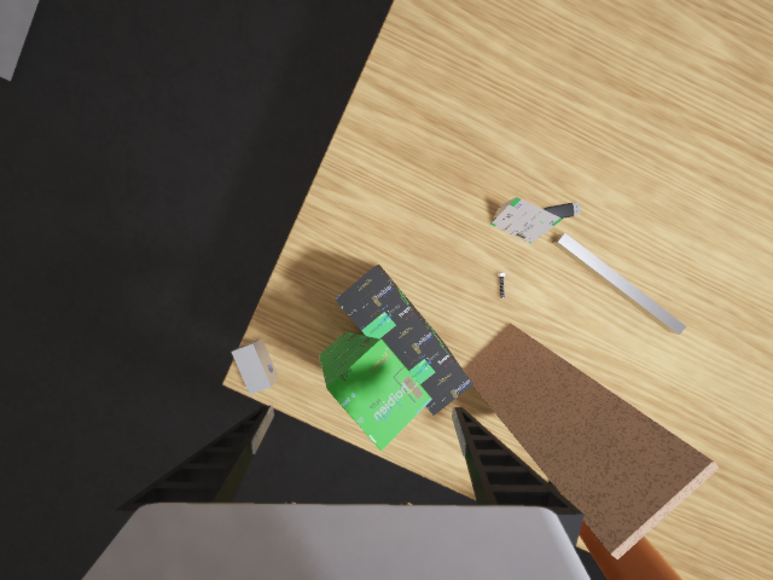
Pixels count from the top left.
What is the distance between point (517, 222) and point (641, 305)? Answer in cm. 19.7 cm.
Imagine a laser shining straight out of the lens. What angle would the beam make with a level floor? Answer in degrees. 85°.
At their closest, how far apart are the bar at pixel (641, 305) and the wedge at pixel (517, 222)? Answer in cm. 2.4 cm.
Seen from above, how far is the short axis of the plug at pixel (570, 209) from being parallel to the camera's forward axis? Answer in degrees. 10°.
